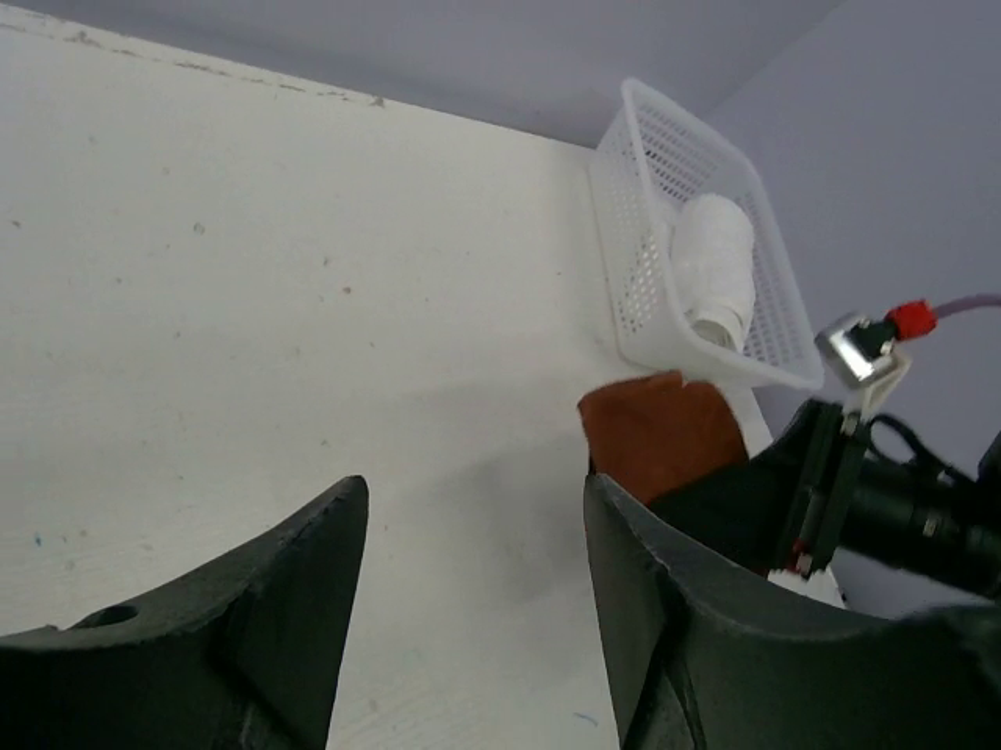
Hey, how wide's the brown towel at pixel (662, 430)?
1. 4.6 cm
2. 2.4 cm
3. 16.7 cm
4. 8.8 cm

4. 8.8 cm

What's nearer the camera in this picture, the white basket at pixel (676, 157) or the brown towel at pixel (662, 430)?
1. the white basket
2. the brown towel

2. the brown towel

